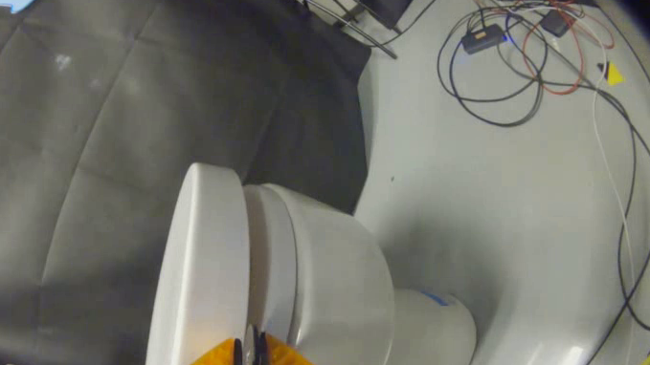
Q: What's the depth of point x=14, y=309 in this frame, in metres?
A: 0.418
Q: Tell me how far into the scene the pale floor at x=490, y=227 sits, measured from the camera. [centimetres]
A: 49.5
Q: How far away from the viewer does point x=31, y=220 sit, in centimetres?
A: 46.7
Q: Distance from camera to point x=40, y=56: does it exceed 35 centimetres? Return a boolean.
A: True
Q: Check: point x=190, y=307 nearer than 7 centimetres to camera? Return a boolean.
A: False
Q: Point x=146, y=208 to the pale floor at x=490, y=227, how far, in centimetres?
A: 68.4
